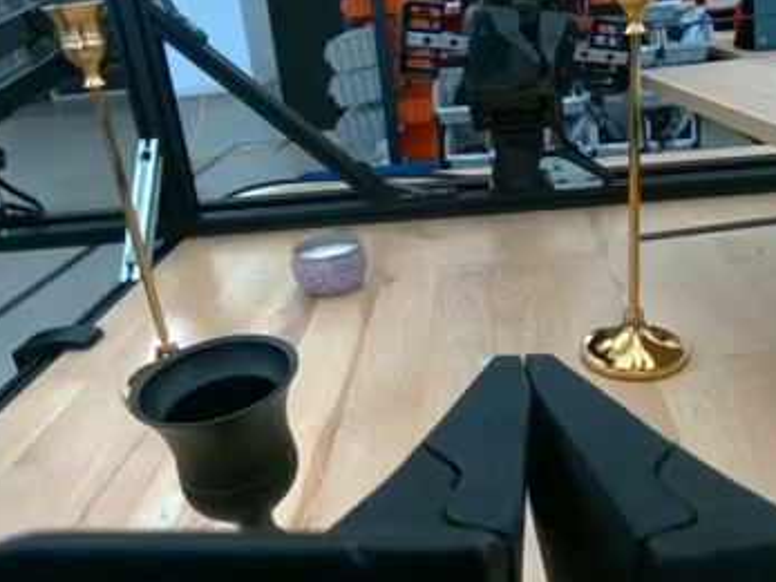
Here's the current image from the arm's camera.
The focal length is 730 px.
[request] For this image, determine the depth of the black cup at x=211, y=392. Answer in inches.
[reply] 5.7 inches
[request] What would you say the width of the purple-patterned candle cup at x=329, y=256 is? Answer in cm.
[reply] 5.8 centimetres
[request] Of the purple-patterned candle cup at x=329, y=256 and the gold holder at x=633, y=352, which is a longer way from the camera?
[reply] The purple-patterned candle cup
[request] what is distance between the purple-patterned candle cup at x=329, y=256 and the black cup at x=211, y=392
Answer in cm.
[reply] 44.0 centimetres
